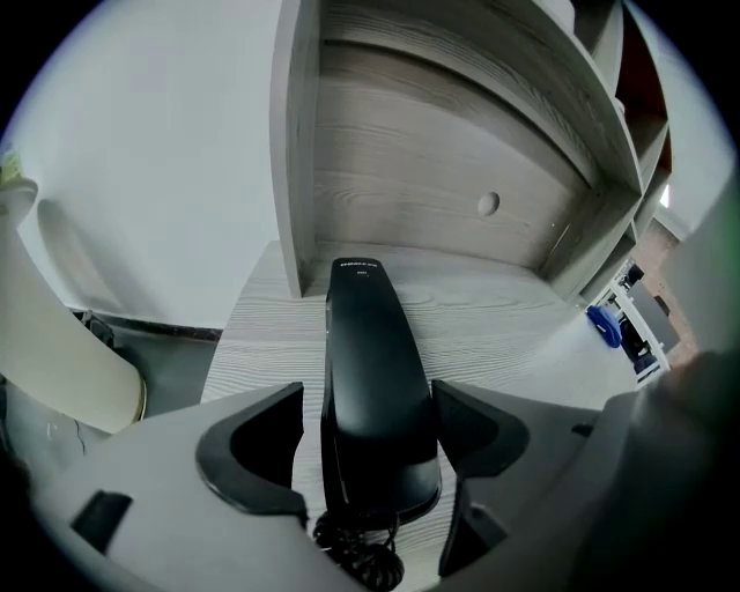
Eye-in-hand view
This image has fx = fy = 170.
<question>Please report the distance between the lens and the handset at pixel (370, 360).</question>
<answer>4.1 inches from the camera.</answer>
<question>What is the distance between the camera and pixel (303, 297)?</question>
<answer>I'd say 7.2 inches.</answer>
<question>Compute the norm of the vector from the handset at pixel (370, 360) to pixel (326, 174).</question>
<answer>Best guess: 9.1 inches.</answer>
